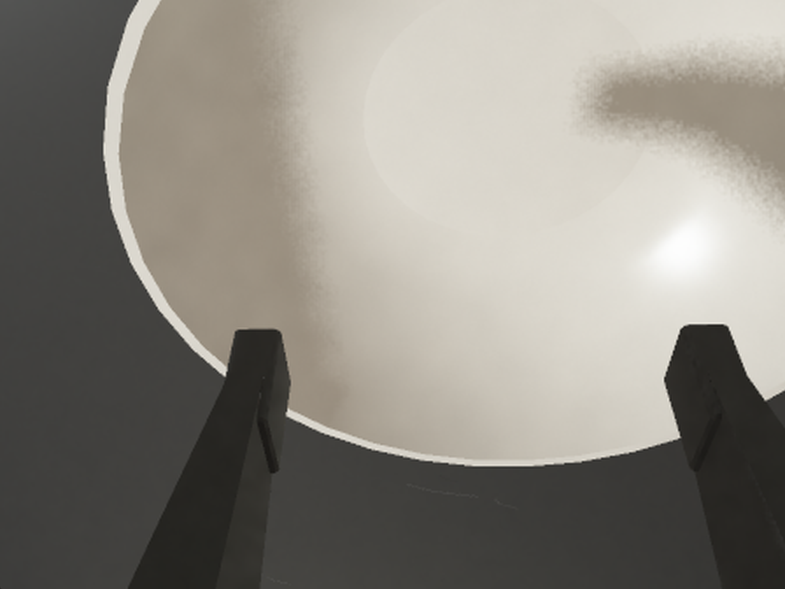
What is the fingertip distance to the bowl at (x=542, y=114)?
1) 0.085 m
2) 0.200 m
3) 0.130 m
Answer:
1)
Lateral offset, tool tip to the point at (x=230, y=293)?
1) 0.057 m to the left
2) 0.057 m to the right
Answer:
1)
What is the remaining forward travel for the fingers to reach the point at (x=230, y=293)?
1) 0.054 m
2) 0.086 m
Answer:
1)
